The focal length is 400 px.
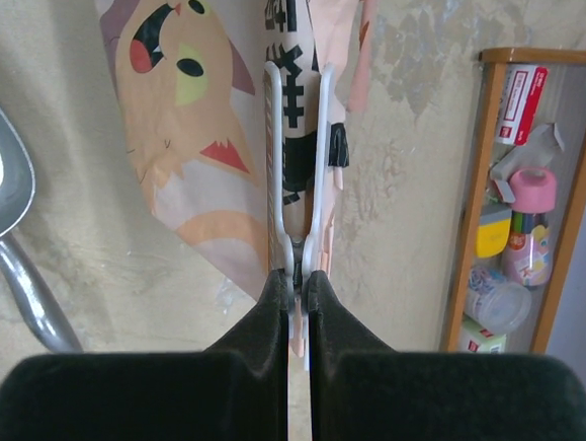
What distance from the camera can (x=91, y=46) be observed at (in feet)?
0.813

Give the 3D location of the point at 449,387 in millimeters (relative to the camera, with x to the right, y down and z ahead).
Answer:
(13, 14, 32)

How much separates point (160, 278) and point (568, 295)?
51.0 centimetres

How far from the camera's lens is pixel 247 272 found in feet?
0.650

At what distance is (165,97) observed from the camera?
0.616 ft

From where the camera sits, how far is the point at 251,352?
75mm

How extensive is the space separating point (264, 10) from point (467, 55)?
0.905 ft

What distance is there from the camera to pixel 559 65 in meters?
0.397

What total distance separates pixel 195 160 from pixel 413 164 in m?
0.242

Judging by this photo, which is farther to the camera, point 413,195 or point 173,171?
point 413,195

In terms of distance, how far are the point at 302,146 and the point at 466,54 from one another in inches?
11.28

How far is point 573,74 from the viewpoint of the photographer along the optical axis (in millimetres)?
407

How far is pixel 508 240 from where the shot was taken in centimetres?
42.1

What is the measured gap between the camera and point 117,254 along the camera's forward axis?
0.292m

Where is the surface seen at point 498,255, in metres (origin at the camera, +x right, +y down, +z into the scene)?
(0.230, 0.040, 0.435)

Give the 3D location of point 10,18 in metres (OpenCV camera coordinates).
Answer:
(-0.159, -0.114, 0.230)

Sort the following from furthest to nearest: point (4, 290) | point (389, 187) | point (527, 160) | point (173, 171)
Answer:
point (527, 160), point (389, 187), point (4, 290), point (173, 171)

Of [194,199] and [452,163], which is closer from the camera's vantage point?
[194,199]

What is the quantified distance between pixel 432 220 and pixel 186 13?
12.14 inches

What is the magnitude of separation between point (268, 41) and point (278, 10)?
16 millimetres

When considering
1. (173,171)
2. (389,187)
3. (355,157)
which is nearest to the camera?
(173,171)

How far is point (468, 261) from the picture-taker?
40.4cm

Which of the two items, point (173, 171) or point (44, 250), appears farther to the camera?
point (44, 250)
